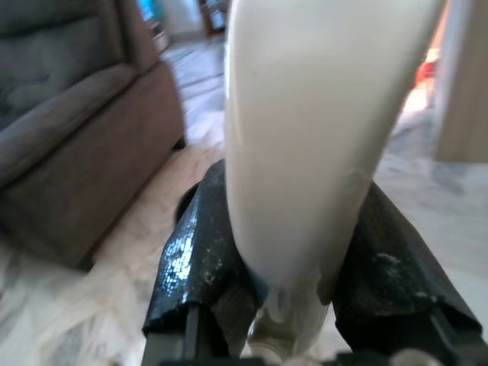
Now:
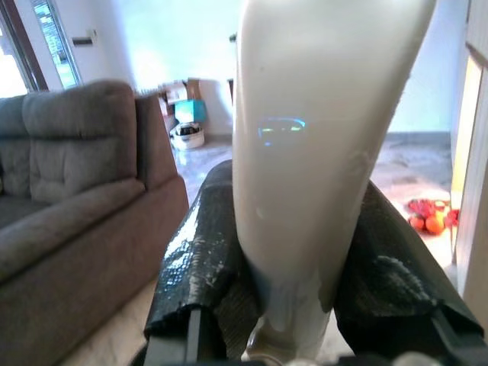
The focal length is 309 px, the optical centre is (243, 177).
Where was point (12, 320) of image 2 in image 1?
[54, 198]
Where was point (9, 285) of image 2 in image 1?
[41, 167]
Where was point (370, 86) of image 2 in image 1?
on the gripper
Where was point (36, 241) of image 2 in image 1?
[51, 125]
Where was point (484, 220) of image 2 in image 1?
[466, 41]
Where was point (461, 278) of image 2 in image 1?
[440, 108]
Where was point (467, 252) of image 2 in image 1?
[448, 79]
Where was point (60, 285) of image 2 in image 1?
[85, 167]
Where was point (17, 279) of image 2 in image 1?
[46, 161]
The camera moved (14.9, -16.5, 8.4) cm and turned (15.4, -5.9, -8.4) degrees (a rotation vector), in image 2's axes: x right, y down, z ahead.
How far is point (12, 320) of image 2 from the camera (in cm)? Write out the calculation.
Match in image 1: (54, 198)
Lens distortion: small
Without the rotation = (54, 198) rotated by (-15.4, 5.9, 8.4) degrees = (81, 255)
Shift in x = 81 − 12 = 69 px
Pixels from centre = 81 − 243 = -162 px
Depth = (focal length × move right − pixels from centre × move ahead) / shift = (309 × 14.9 − (-162) × 8.4) / 69 = (4604.1 − (-1360.8)) / 69 = 5964.9 / 69 = 86.4 cm
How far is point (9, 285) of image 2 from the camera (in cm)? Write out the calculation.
Match in image 1: (41, 167)
Lens distortion: small
Without the rotation = (41, 167) rotated by (-15.4, 5.9, 8.4) degrees = (79, 223)
Shift in x = 79 − 9 = 70 px
Pixels from centre = 79 − 243 = -164 px
Depth = (focal length × move right − pixels from centre × move ahead) / shift = (309 × 14.9 − (-164) × 8.4) / 70 = (4604.1 − (-1377.6)) / 70 = 5981.7 / 70 = 85.5 cm
